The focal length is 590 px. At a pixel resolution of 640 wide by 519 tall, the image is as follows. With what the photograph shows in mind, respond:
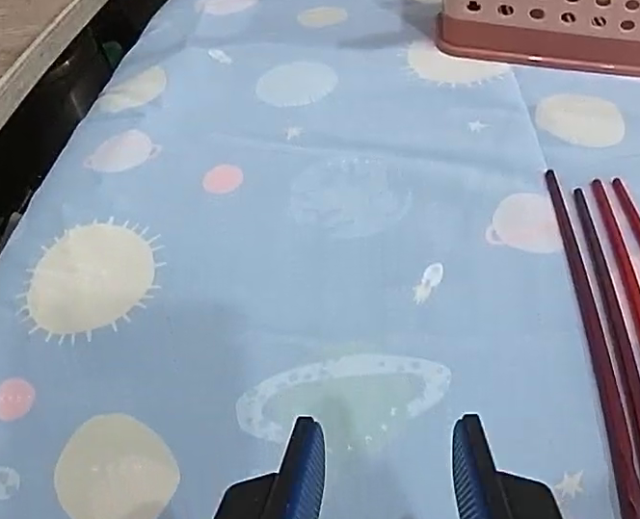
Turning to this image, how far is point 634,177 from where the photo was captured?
261 mm

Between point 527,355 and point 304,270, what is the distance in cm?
9.5

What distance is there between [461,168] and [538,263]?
6.4cm

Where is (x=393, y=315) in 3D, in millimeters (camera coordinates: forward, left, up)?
(224, -28, -21)

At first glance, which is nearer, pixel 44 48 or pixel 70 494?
pixel 70 494

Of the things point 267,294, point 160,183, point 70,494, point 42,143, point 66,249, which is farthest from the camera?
point 42,143

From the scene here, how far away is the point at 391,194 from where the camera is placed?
0.265 m

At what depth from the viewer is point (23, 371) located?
22.1 cm

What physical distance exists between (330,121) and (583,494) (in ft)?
0.711

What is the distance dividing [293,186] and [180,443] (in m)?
0.130

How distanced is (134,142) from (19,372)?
14.3 cm

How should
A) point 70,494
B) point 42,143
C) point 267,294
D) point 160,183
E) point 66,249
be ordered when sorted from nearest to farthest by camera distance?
point 70,494, point 267,294, point 66,249, point 160,183, point 42,143

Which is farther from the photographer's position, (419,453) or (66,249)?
(66,249)

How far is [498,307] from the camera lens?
0.727 feet

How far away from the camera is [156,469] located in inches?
7.56

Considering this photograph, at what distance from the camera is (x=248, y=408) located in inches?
8.04

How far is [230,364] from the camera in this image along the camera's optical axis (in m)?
0.217

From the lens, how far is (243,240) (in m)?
0.255

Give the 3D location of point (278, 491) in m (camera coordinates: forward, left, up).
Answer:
(0.094, 0.008, -0.039)

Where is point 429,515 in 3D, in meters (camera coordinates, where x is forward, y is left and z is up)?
(0.174, -0.033, -0.082)

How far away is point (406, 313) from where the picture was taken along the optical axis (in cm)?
22.4

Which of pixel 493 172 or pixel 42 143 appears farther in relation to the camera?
pixel 42 143

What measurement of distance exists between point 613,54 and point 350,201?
7.88 inches
